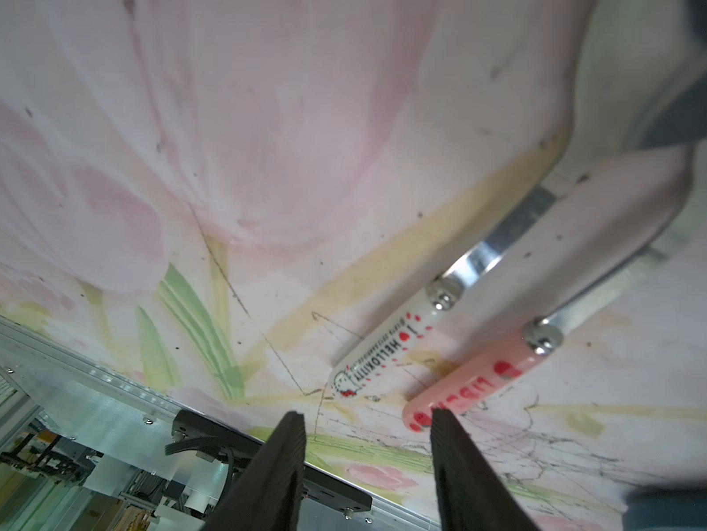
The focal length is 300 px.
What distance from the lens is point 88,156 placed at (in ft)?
0.312

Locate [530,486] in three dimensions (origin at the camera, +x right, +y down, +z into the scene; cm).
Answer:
(10.4, 12.0, 17.0)

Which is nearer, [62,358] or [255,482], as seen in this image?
[255,482]

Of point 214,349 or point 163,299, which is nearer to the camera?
point 163,299

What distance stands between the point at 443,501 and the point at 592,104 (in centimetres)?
9.6

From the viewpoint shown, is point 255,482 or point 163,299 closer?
point 255,482

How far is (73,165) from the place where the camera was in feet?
0.327

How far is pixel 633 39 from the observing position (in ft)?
0.139

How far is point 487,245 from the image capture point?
0.241ft

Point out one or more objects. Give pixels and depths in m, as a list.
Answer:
- pink-handled utensil [476,386]: 0.096 m
- white-handled utensil [381,364]: 0.106 m

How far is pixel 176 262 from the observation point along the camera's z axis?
0.119 meters

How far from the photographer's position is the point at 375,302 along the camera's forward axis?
10.1 centimetres

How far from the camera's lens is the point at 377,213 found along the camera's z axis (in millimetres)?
77

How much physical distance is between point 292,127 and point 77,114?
6.5 cm

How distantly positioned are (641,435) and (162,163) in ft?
0.612

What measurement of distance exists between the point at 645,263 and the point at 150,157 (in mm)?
130

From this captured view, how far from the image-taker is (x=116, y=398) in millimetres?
303

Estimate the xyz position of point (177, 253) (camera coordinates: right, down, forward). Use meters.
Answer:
(-0.066, -0.004, 0.116)
